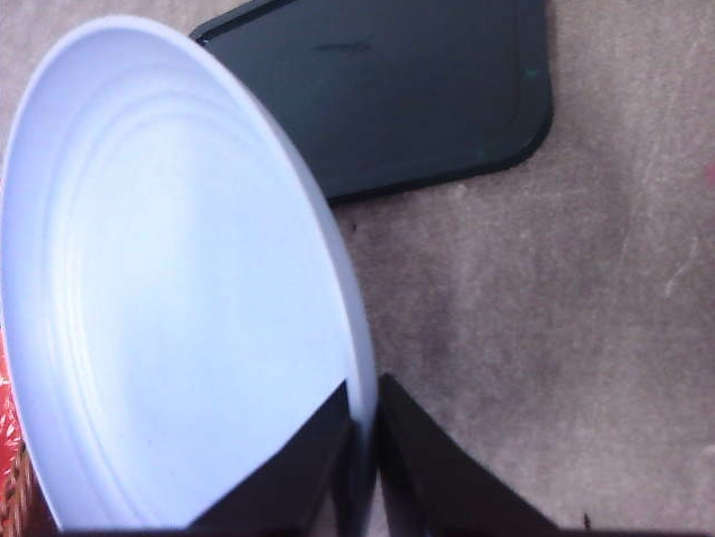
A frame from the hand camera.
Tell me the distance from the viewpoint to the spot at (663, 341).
About 7.0 inches
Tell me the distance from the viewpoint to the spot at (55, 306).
About 8.7 inches
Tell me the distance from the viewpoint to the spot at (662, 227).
About 7.4 inches
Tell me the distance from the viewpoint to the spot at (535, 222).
About 8.5 inches
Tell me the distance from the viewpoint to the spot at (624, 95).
About 8.2 inches
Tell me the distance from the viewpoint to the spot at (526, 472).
About 7.6 inches
